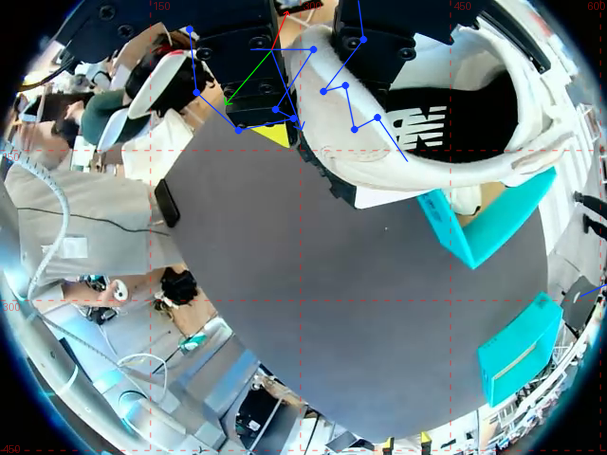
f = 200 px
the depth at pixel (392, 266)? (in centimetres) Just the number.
39.2

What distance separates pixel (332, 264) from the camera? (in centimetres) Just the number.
42.9

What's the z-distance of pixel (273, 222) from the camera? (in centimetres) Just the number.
45.1

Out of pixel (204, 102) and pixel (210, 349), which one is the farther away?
pixel (204, 102)

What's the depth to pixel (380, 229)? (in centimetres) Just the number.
38.7

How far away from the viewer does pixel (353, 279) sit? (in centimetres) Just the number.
42.1

